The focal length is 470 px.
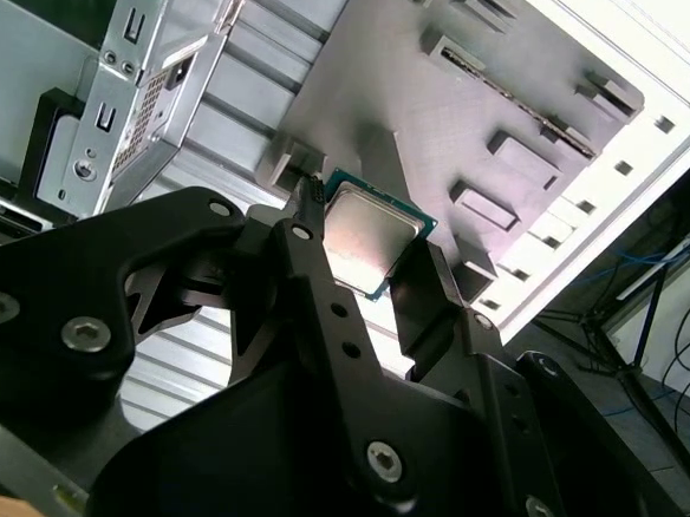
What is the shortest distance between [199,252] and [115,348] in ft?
0.134

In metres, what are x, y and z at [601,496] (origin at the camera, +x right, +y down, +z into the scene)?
(0.052, 0.048, 0.095)

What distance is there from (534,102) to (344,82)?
0.454 ft

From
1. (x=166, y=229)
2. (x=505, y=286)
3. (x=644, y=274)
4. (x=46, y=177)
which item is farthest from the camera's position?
(x=644, y=274)

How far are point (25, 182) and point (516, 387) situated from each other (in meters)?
0.209

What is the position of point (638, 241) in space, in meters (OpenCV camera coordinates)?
(0.855, -0.050, 1.377)

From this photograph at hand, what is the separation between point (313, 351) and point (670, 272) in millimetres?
1467

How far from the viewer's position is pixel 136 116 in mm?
191

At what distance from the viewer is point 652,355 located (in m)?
1.430

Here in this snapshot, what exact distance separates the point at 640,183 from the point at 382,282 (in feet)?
1.056

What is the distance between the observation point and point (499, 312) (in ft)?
1.486

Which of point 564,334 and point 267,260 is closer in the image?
point 267,260

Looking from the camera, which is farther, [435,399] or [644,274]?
[644,274]

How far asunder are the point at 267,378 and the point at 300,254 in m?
0.035

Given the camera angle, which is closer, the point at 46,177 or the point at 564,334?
the point at 46,177

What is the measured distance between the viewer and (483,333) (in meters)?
0.121

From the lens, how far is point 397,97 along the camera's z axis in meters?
0.339

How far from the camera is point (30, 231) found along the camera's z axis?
0.211 metres

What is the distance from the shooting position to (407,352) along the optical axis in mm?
142

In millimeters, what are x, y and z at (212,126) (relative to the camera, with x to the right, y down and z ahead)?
(-102, -101, 356)

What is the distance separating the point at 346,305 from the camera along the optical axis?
0.316ft

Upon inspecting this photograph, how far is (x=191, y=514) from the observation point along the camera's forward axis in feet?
0.181

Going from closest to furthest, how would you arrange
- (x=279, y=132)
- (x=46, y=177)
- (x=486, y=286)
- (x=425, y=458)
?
1. (x=425, y=458)
2. (x=46, y=177)
3. (x=279, y=132)
4. (x=486, y=286)
